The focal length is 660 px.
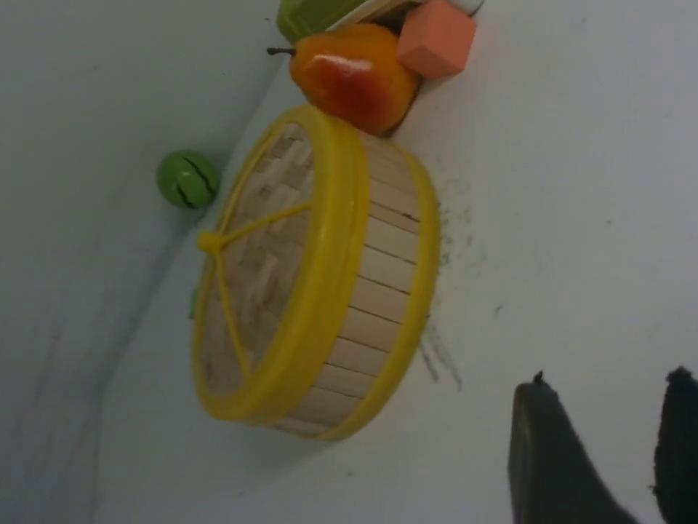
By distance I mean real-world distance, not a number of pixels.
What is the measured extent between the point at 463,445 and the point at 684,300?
0.454 ft

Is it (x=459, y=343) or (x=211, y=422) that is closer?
(x=459, y=343)

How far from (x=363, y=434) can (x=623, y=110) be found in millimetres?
249

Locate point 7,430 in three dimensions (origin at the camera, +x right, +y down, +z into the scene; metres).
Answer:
(-0.655, 0.324, 1.269)

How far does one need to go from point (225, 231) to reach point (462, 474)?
229 millimetres

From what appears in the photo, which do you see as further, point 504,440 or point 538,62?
point 538,62

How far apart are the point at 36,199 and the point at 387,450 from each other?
0.742 meters

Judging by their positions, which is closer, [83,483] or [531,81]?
[531,81]

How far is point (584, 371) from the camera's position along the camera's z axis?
290 mm

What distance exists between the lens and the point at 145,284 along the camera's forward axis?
42.51 inches

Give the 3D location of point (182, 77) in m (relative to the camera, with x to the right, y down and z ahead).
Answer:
(-0.211, -0.234, 0.846)

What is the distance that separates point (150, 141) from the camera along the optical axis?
0.903 metres

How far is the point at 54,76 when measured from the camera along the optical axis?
0.827 m

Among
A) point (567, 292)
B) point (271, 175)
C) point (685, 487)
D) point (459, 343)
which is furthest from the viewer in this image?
point (271, 175)

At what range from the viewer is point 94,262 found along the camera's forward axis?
1036 mm

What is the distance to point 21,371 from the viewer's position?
3.834 ft

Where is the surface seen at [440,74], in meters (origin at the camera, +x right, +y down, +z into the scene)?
(0.064, -0.132, 0.468)

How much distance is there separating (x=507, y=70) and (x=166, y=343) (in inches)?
26.62

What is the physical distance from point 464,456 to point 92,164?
747 mm

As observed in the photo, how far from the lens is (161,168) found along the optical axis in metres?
0.889

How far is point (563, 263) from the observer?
12.54 inches

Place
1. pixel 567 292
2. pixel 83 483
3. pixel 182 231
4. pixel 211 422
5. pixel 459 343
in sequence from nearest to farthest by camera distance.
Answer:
1. pixel 567 292
2. pixel 459 343
3. pixel 211 422
4. pixel 182 231
5. pixel 83 483

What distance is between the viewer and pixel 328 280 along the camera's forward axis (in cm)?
37.1
